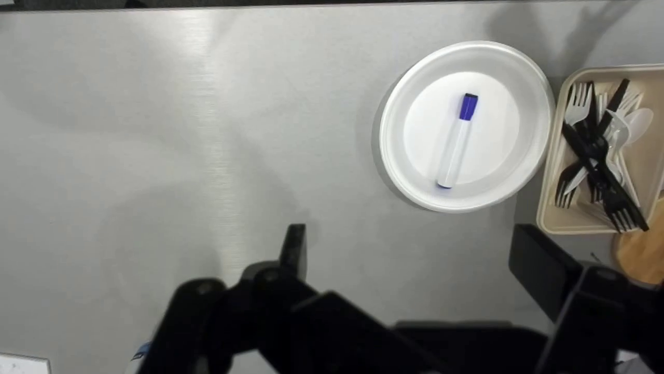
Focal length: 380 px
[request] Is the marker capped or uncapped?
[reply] The marker is capped.
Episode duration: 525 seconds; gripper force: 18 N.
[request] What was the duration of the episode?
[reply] The episode lasted 525 seconds.
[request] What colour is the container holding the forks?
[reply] Beige or light tan
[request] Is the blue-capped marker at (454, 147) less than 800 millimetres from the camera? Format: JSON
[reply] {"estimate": true}
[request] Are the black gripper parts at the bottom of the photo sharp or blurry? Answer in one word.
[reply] Blurry
